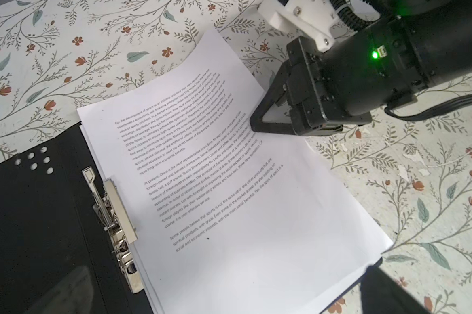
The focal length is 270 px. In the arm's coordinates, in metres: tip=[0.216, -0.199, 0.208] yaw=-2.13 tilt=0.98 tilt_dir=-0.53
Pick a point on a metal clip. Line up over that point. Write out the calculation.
Metal clip: pixel (117, 220)
Where the gripper would land: (230, 288)
Offset right in the image ~ -0.114 m
Offset up in the image ~ 0.058 m
Image right, in the arm's axes = (cos(yaw), sin(yaw)) = (cos(-2.13), sin(-2.13)) = (-0.531, -0.848)
Image up, in the arm's axes = (-sin(yaw), cos(yaw)) = (0.848, -0.531)
Move = offset right * image right + offset up * image up = -0.114 * (-0.531, -0.848) + 0.058 * (0.848, -0.531) = (0.110, 0.066) m
Goal = tip + move = (0.216, -0.199) + (0.110, 0.066) = (0.326, -0.133) m
Distance to move = sqrt(0.110**2 + 0.066**2) = 0.128 m
Lined up before the move (within 0.02 m)? 0.128 >= 0.02, so no
